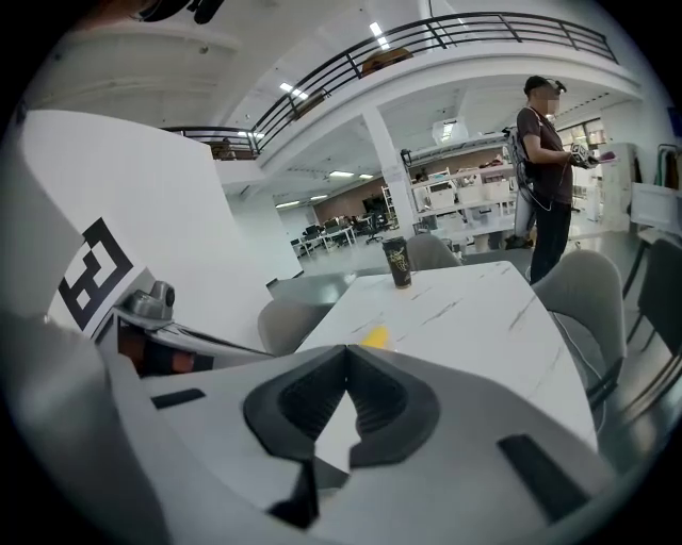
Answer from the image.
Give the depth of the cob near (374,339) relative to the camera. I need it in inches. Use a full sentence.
The cob near (374,339) is at a depth of 14.6 inches.
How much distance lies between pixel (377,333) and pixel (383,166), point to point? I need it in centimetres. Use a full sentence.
The segment joining pixel (377,333) and pixel (383,166) has a length of 225.2 centimetres.
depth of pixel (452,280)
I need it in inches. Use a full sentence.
The camera is separated from pixel (452,280) by 20.5 inches.
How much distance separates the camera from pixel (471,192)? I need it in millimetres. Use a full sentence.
The z-distance from the camera to pixel (471,192) is 1646 millimetres.
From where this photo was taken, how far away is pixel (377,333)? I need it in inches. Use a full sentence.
From the lens, pixel (377,333) is about 15.2 inches away.
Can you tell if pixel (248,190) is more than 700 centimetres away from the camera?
no
